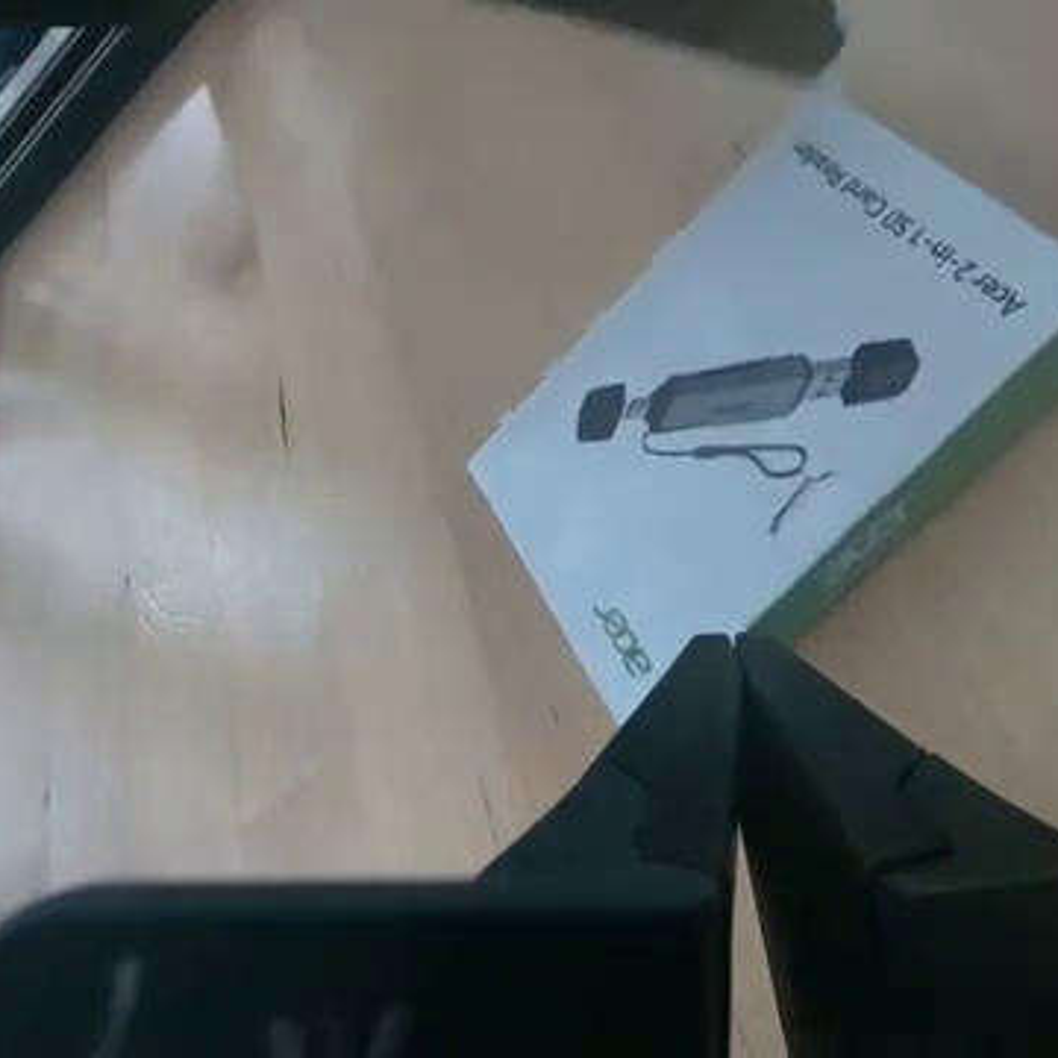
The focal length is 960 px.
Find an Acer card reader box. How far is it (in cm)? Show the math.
Position in the image: (859, 324)
Endpoints: (554, 613), (986, 198)
Size in pixels = sqrt((986 - 554)^2 + (613 - 198)^2) = 599 px
Real size ≈ 11.2 cm
Depth = focal length * real size / size in pixels = 960 * 11.2 / 599 = 17.9 cm
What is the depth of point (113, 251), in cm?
43.5
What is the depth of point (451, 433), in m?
0.256
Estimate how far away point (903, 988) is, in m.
0.059
